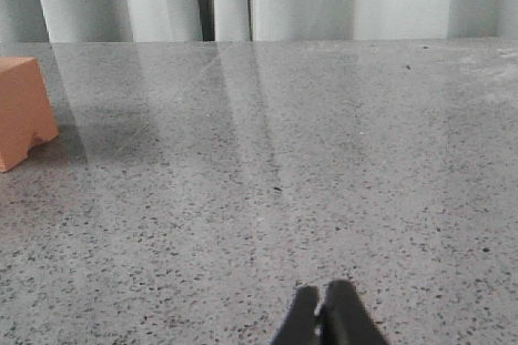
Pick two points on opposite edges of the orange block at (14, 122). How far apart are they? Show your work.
True size ≈ 7.3 cm
Edge pixels: (14, 58), (14, 165)
Size in pixels = 165 - 58 = 107 px
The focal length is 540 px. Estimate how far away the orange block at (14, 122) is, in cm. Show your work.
Depth = focal length × true size / size in pixels = 540 × 7.3 / 107 = 36.8 cm
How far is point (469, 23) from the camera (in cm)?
62.7
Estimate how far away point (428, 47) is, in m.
0.60
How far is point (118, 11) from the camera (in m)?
0.69
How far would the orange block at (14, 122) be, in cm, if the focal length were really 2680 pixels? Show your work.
Depth = focal length × true size / size in pixels = 2680 × 7.3 / 107 = 182.8 cm
